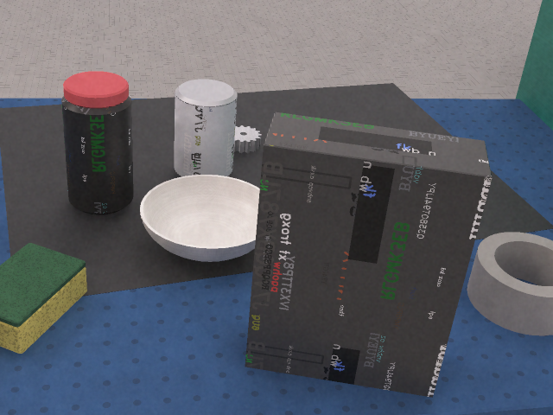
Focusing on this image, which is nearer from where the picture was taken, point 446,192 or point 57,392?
point 446,192

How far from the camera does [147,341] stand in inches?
27.41

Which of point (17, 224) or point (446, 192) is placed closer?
point (446, 192)

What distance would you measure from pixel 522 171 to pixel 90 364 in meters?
0.65

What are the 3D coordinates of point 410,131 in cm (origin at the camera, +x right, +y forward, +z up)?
(10.5, 59.8, 5.9)

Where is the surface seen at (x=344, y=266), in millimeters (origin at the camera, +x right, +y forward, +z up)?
(54, 606, -47)

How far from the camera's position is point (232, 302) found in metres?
0.75

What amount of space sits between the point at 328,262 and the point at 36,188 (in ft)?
1.45

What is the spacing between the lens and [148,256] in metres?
0.81

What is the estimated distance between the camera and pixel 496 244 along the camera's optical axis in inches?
31.22

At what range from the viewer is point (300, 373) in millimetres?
672

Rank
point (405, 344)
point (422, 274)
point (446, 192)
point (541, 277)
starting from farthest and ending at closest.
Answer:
point (541, 277), point (405, 344), point (422, 274), point (446, 192)

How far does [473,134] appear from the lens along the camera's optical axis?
112.4 centimetres

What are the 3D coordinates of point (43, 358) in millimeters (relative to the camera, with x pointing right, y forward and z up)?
(-204, 667, -132)

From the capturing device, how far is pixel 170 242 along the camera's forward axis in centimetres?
76.1

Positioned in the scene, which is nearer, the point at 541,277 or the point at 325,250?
the point at 325,250

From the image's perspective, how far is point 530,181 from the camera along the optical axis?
1.02 m

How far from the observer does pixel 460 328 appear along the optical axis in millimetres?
748

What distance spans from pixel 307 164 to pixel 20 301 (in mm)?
294

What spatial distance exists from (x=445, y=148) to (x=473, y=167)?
0.103ft

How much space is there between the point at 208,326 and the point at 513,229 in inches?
15.95

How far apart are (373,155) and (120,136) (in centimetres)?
35.4

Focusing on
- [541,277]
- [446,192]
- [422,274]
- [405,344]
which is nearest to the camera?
[446,192]
